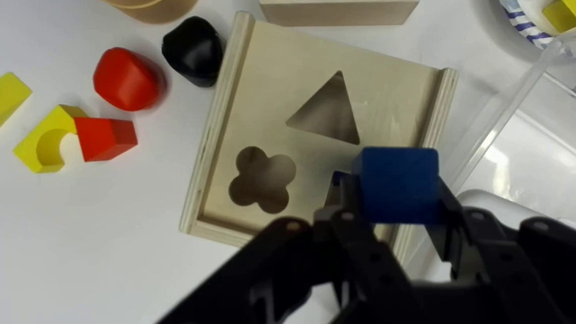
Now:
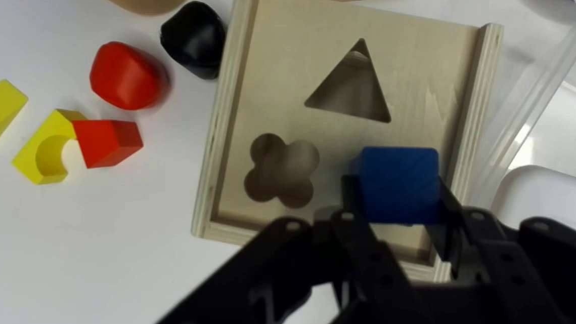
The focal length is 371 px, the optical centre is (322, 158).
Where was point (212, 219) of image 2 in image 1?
[198, 218]
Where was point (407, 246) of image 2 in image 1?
hidden
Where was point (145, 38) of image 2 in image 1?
[148, 44]
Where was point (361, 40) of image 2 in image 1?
[339, 72]
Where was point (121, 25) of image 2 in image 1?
[125, 30]
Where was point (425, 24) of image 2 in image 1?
[394, 63]
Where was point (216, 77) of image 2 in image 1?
[210, 89]
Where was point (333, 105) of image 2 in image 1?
[311, 126]
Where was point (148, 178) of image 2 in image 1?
[140, 174]
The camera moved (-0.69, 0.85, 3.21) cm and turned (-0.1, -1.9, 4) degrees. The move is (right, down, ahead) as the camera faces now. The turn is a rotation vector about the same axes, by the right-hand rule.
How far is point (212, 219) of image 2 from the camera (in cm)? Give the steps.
Match in image 1: (198, 218)
Lens distortion: small
Without the rotation = (198, 218) rotated by (0.1, 1.9, -4) degrees = (216, 225)
Parallax in y = 225 - 219 = 6 px, too small to triangulate
Depth ≈ 19.7 cm
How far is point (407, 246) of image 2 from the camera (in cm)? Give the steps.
Match in image 1: hidden, so can't triangulate
Depth ≈ 20.9 cm
